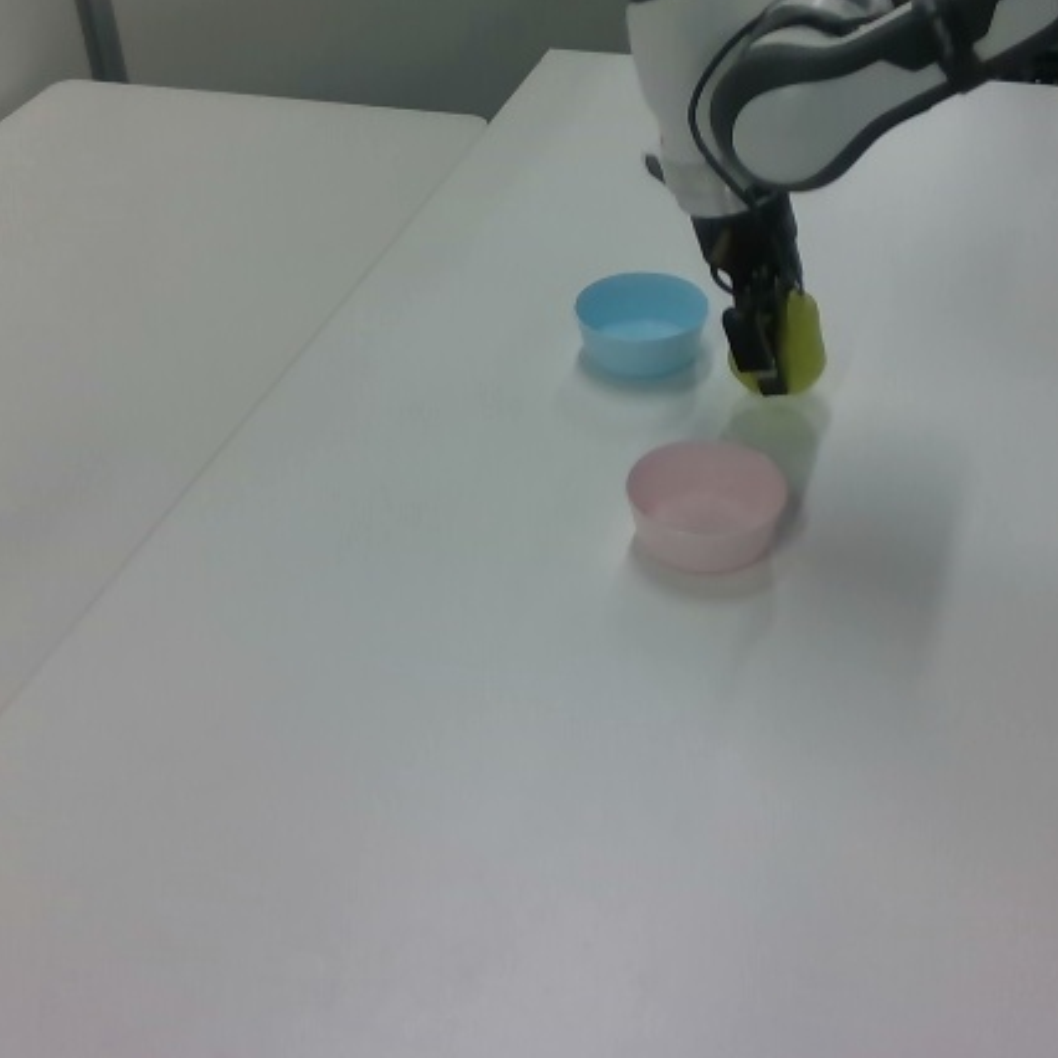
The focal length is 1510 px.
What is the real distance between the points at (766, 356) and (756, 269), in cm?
6.7
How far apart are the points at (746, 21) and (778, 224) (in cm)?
16.3
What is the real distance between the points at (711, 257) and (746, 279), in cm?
3.2
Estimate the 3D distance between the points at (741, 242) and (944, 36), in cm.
26.3
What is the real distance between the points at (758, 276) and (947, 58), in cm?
27.9
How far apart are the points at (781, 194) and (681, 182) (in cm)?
8.0
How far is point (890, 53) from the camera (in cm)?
91.2
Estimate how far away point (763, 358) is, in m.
1.16
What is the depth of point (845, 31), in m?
0.97
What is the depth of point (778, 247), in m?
1.14
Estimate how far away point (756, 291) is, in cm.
115.4
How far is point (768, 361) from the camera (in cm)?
116.0
